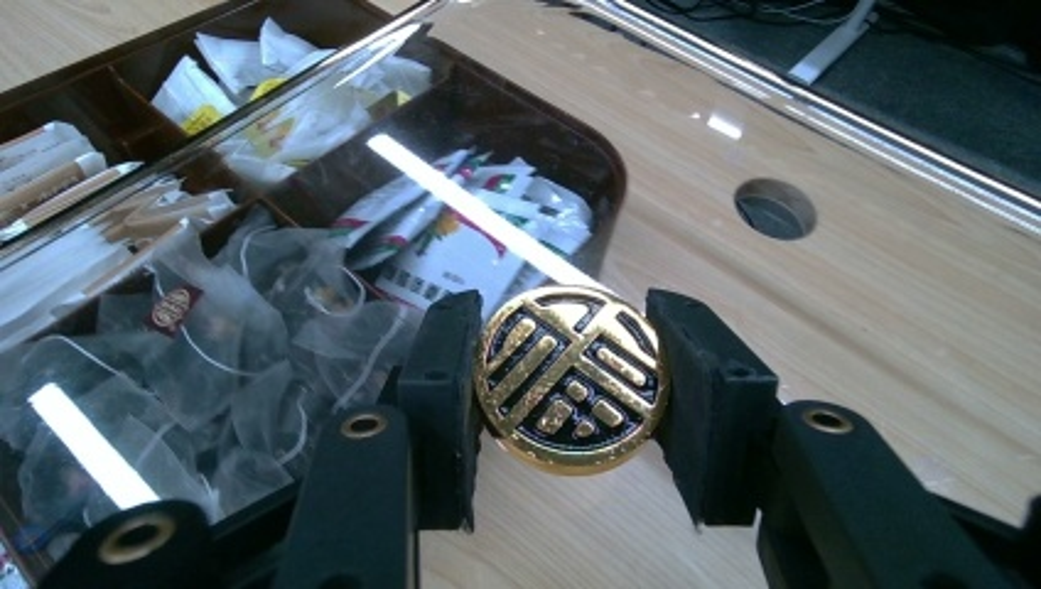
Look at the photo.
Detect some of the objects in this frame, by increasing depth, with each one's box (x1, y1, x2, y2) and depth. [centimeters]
mesh tea bag: [17, 427, 93, 537]; 16.5 cm
mesh tea bag: [214, 449, 292, 515]; 17.0 cm
mesh tea bag: [83, 415, 221, 525]; 17.1 cm
mesh tea bag: [231, 363, 331, 474]; 18.2 cm
mesh tea bag: [147, 241, 287, 429]; 19.2 cm
mesh tea bag: [295, 302, 422, 410]; 19.4 cm
mesh tea bag: [265, 241, 366, 334]; 20.7 cm
white yellow packet: [376, 209, 525, 317]; 23.4 cm
white yellow packet: [152, 56, 236, 135]; 28.0 cm
white paper sachet: [196, 32, 280, 98]; 29.2 cm
brown compartment tray: [0, 0, 626, 560]; 29.6 cm
white paper sachet: [258, 17, 319, 71]; 30.8 cm

